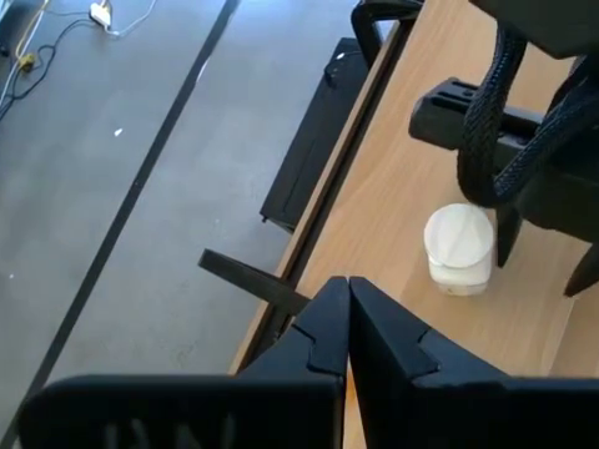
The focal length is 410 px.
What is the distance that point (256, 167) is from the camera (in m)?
1.446

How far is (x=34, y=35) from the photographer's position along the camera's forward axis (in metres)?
2.376

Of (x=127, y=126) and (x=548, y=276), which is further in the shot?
(x=127, y=126)

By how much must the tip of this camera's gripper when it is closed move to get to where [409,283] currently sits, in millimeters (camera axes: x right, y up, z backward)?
(74, -27, -207)

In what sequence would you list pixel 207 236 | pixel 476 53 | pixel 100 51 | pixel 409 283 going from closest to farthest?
pixel 409 283 → pixel 476 53 → pixel 207 236 → pixel 100 51

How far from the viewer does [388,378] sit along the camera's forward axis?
0.068 metres

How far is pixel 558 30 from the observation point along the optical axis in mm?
124

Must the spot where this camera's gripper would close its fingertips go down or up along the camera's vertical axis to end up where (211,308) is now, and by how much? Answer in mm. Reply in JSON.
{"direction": "down", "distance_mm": 259}

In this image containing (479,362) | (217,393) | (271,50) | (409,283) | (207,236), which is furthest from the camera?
(271,50)

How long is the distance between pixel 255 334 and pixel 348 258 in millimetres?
120

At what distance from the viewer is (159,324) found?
141.1 cm

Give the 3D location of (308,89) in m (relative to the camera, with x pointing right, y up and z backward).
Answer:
(0.035, 0.489, -1.460)

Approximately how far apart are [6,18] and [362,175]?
115.39 inches

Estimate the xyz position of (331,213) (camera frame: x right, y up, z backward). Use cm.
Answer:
(2.9, 0.9, -36.4)

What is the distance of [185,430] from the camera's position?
0.036m

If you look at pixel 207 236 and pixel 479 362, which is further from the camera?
pixel 207 236

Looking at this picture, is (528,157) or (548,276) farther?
(548,276)

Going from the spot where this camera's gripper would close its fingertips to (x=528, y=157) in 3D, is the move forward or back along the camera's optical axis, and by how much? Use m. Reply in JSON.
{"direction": "forward", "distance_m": 0.039}

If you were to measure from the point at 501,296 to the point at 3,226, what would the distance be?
7.538ft

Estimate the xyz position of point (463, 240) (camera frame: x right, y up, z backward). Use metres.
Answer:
(0.093, -0.009, -0.225)

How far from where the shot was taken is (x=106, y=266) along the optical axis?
1598mm

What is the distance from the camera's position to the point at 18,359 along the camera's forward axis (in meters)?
1.656

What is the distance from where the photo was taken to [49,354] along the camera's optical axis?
1605mm

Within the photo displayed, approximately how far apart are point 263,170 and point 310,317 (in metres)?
1.372

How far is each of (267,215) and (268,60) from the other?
988 mm

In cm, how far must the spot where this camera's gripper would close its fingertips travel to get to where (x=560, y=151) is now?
10.3

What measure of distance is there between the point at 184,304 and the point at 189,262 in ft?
0.489
